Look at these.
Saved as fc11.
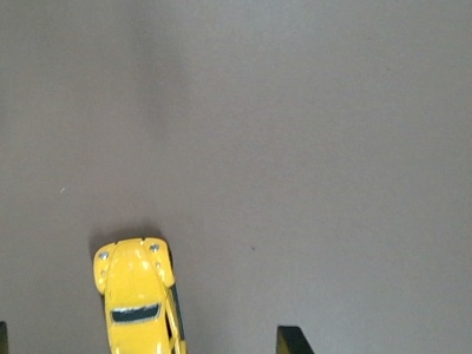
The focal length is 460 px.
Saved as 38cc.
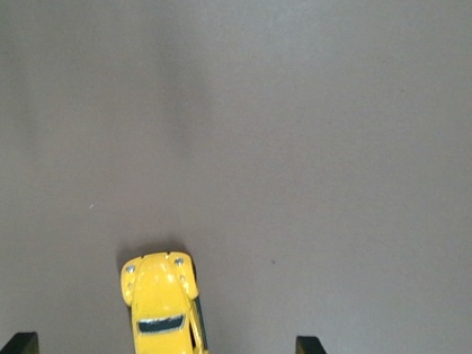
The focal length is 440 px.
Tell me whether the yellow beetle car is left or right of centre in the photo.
Left
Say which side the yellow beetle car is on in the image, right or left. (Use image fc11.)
Left
